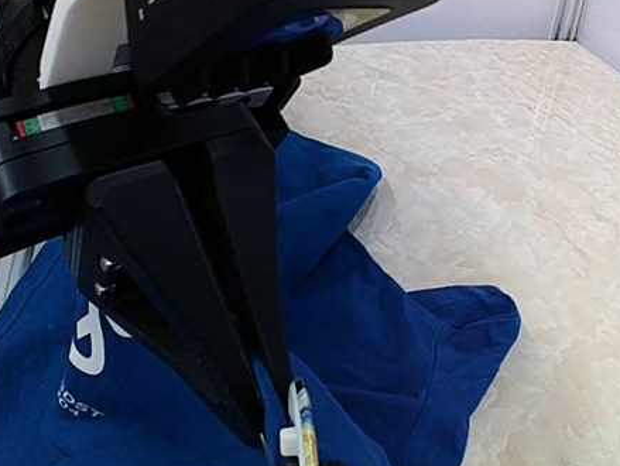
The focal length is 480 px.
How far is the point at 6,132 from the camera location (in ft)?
0.29

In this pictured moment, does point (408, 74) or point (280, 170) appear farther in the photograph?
point (408, 74)

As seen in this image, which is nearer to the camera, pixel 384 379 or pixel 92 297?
pixel 92 297

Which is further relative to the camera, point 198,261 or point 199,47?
point 198,261

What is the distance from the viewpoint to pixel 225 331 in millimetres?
114

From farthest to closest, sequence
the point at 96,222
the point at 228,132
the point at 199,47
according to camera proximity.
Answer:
the point at 228,132
the point at 96,222
the point at 199,47

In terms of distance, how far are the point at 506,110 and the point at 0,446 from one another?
54.7 cm

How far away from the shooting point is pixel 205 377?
0.13m

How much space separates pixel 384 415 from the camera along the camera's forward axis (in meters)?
0.24

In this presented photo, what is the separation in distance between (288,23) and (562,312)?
0.31 m

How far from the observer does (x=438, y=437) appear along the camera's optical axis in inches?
9.19

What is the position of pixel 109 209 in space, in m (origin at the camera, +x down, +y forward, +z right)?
(-0.005, 0.098, -0.043)

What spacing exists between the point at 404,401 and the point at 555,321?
13.1cm

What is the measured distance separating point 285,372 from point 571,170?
15.99 inches

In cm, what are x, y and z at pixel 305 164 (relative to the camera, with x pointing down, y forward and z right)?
(-5.8, 40.4, -0.4)

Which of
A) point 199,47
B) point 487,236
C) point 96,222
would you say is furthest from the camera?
point 487,236

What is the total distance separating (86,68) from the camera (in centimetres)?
10.0

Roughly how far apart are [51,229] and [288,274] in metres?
0.21

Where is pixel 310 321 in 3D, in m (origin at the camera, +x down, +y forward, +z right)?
(0.054, 0.291, 0.000)

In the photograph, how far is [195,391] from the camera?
132mm

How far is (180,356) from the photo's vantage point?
13.3 cm

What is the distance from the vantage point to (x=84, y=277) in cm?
12.9
